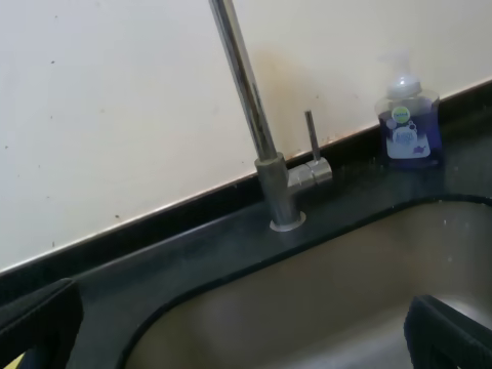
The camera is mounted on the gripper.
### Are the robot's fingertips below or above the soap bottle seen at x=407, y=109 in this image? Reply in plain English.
The robot's fingertips appear below the soap bottle seen at x=407, y=109 in the image.

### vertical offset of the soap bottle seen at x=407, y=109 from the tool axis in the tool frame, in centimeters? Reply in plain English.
The up/down offset of the soap bottle seen at x=407, y=109 from the tool axis, in the end effector's frame, is 4.5 centimeters down.

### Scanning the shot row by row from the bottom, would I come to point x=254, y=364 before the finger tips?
Yes.

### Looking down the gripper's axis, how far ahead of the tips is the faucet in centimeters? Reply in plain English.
In the gripper's forward direction, the gap from the tips to the faucet measures 30.3 centimeters.

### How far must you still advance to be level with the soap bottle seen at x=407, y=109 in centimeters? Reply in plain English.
Along where the gripper points, the separation between its tips and the soap bottle seen at x=407, y=109 is 38.5 centimeters.

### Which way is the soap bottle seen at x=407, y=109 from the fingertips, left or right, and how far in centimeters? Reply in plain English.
The lateral offset of the soap bottle seen at x=407, y=109 from the gripper fingertips is 21.5 centimeters right.

